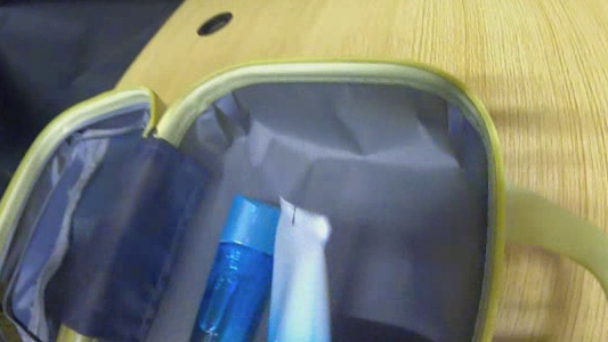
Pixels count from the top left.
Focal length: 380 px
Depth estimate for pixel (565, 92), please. 21.3 cm
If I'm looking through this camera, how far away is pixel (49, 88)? 54.6 cm
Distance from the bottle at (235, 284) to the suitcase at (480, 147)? 15.2 cm
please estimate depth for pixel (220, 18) 44.8 cm
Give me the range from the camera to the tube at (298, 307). 12.9 cm
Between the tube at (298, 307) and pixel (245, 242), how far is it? 7.8 cm
